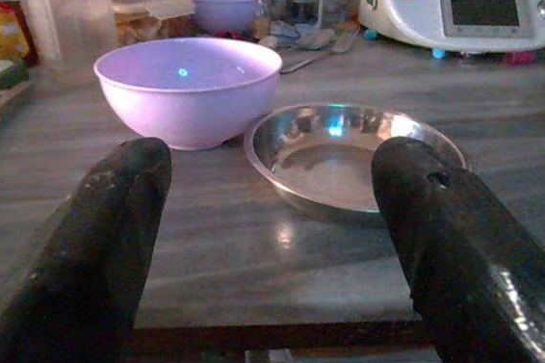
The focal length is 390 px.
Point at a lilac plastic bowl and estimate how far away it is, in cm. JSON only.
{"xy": [192, 92], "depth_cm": 24.3}
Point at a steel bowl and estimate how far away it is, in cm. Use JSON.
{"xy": [314, 148], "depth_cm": 28.6}
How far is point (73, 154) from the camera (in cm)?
29.3
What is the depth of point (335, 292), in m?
0.183
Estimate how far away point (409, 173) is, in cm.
8.3
